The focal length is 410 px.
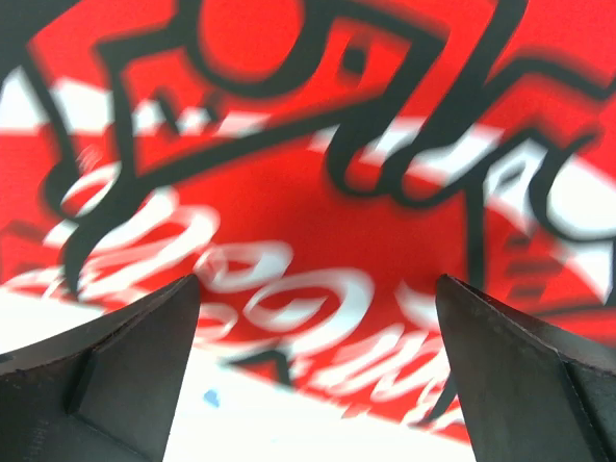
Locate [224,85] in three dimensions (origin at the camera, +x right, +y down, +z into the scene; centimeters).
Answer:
(-2.3, -4.1, 11.6)

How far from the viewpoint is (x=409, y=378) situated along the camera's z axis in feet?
0.572

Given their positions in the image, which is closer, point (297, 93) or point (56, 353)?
point (56, 353)

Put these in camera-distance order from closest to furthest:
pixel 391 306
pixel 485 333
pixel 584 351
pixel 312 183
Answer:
pixel 584 351
pixel 485 333
pixel 312 183
pixel 391 306

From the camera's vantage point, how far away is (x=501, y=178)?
126 millimetres

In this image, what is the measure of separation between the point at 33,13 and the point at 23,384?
98mm

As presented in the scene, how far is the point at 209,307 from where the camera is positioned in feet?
0.516

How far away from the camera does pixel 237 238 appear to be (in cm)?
14.1

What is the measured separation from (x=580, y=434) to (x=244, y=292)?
11.2cm

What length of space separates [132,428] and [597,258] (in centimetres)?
15.5

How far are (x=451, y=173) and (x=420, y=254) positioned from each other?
0.031m

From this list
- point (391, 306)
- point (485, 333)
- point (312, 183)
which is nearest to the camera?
point (485, 333)

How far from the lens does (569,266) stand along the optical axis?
142 mm

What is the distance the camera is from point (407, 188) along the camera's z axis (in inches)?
5.08

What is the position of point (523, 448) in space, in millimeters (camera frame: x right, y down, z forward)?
(45, 46, 84)

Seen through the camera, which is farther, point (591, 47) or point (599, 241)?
point (599, 241)

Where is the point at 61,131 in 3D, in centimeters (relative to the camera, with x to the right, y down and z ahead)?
(-7.4, -3.0, 12.5)

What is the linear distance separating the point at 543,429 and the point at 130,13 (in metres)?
0.136

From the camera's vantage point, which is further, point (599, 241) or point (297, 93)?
point (599, 241)

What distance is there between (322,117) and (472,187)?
0.053m

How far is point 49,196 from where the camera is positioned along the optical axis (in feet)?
0.449

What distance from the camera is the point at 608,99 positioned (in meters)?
0.113

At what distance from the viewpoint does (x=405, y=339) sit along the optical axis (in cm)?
16.2
